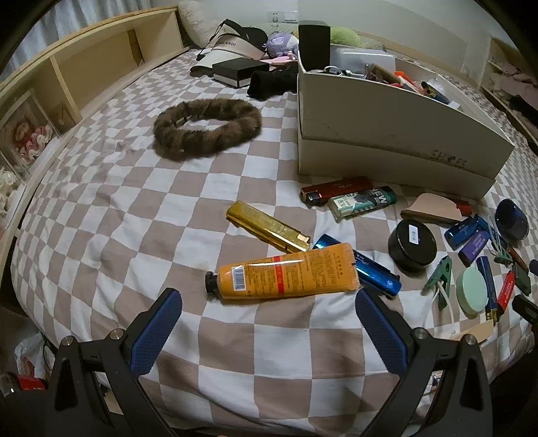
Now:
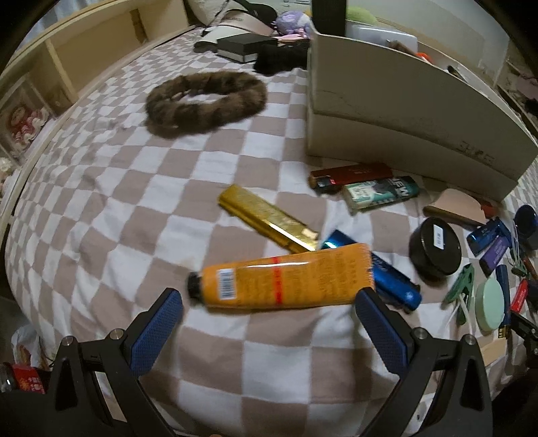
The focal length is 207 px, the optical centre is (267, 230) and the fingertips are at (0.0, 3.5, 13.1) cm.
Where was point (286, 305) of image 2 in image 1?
[287, 294]
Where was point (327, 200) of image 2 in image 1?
[316, 211]
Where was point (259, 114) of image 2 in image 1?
[255, 139]
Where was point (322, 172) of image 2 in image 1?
[312, 188]
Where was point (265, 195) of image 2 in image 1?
[265, 209]
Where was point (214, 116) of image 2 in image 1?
[217, 142]
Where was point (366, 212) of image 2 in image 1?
[349, 219]
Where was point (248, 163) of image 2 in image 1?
[249, 183]
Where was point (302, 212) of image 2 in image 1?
[295, 222]
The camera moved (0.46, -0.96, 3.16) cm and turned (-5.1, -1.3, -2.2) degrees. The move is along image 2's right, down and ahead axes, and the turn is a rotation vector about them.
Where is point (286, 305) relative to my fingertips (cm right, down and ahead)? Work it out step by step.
Match in image 1: (287, 294)
Lens distortion: small
Corrected for the turn = (287, 294) rotated by (5.1, 1.3, 2.2) degrees = (289, 275)
Shift in y = 275 − 305 = -30 px
Pixels from centre = 275 − 230 = 45 px
Depth = (focal length × move down − pixels from centre × move ahead) ÷ shift = (207 × (-0.96) − 45 × 3.16) ÷ (-30) = (-198.72 − 142.2) ÷ (-30) = -340.92 ÷ (-30) = 11.4 cm
Right of the camera ≈ 1.2 cm
Down from the camera ≈ 4.4 cm
From the fingertips = (right, down, depth) − fingertips = (1.2, 4.4, 11.4) − (0.0, 3.5, 13.1) = (1.2, 0.9, -1.7) cm
If I closed now, would that point be between the fingertips? yes
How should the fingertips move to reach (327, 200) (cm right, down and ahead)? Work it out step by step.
Match in image 1: (316, 211)
Lens distortion: small
Corrected for the turn = (316, 211) rotated by (5.1, 1.3, 2.2) degrees = (323, 194)
Shift in y = 194 − 200 = -6 px, too small to triangulate
Depth by eye ≈ 15.5 cm
Right of the camera ≈ 4.7 cm
Down from the camera ≈ -2.3 cm
From the fingertips = (right, down, depth) − fingertips = (4.7, -2.3, 15.5) − (0.0, 3.5, 13.1) = (4.7, -5.8, 2.4) cm
If I closed now, would that point be between the fingertips? no
